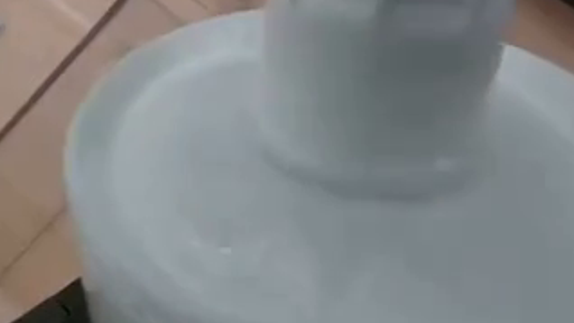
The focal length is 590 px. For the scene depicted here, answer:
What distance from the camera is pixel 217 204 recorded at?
5.6cm

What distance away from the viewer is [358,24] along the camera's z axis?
0.05 m

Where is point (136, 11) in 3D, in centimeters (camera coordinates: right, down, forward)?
(-6.5, -6.4, 24.3)

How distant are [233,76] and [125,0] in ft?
0.65

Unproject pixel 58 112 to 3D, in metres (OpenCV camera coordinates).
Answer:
(-0.097, -0.021, 0.240)

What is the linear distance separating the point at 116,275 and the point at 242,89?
0.083ft

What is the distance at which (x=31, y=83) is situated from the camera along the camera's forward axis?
244 millimetres

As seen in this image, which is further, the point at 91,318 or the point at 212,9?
the point at 212,9

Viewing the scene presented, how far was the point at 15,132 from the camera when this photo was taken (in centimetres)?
24.1

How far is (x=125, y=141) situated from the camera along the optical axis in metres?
0.06

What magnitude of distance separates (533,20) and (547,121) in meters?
0.17

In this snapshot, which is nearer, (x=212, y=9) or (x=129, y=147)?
(x=129, y=147)

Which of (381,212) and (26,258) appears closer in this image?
(381,212)

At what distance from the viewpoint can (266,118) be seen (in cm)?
6.3

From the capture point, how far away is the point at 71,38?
0.804 feet

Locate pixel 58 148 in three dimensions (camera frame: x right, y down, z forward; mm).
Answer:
(-96, -5, 238)

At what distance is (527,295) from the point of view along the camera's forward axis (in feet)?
0.18

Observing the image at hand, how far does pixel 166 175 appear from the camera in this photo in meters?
0.06

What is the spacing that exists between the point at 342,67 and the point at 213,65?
18 mm

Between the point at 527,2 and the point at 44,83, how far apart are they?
19.7 cm
